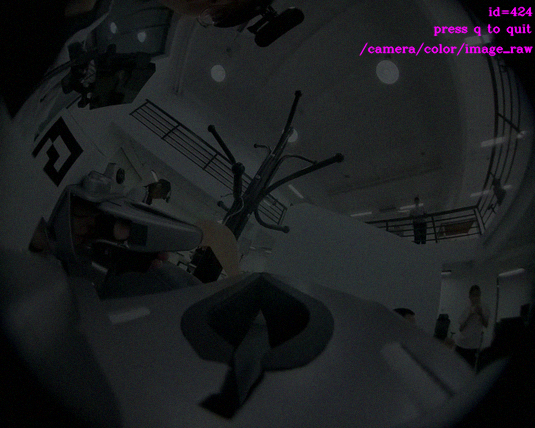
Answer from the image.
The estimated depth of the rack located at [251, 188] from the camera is 0.32 m.
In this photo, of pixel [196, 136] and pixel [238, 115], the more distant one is pixel [238, 115].
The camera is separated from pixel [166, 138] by 2.73 m.
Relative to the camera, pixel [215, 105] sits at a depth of 3.49 m.
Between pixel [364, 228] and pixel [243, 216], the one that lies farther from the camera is pixel [364, 228].
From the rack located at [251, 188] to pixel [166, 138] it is 4.26 m.
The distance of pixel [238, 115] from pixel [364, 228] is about 5.01 m.
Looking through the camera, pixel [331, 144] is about 3.82 m away.
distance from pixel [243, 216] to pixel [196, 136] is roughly 4.24 m
